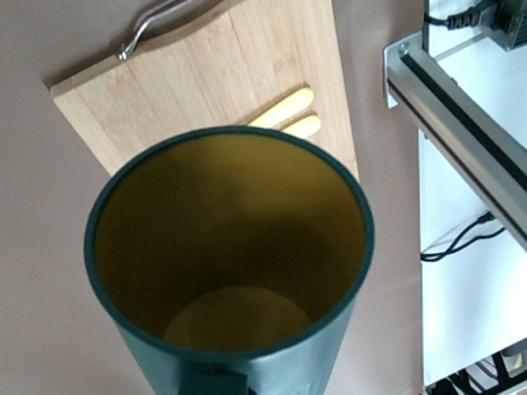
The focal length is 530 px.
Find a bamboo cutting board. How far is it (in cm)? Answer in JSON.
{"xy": [215, 72], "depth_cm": 44.7}
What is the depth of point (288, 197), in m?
0.18
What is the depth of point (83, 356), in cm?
74.0
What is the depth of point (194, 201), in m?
0.19
